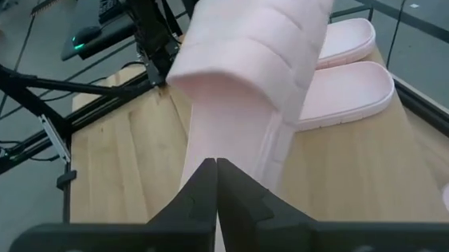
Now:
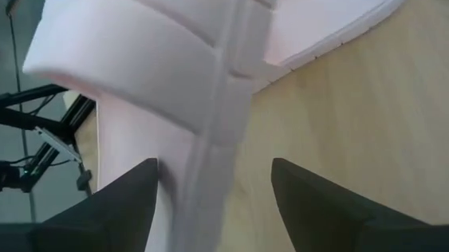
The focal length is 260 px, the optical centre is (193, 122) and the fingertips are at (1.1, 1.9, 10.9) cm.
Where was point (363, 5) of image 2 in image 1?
[361, 100]
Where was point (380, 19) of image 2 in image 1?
[370, 113]
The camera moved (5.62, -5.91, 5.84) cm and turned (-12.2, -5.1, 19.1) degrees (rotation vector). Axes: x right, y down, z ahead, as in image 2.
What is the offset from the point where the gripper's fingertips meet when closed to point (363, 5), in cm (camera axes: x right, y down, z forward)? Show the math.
Match in image 1: (361, 100)
Lens distortion: small
Corrected for the turn = (361, 100) rotated by (12.2, 5.1, -19.1) degrees = (380, -27)
Shift in y = -27 - 5 = -32 px
Pixels from centre = -27 - 122 = -149 px
Depth = (focal length * move down - pixels from centre * move ahead) / shift = (260 * (-5.91) - (-149) * 5.84) / (-32) = (-1536.6 - (-870.16)) / (-32) = -666.44 / (-32) = 20.8 cm
Right of the camera ~ 13.7 cm
Down from the camera ~ -9.5 cm
Offset = (right, down, depth) - fingertips = (13.7, -9.5, 20.8) - (1.1, 1.9, 10.9) = (12.6, -11.4, 9.9) cm
Would closing now pinch that exact spot? no
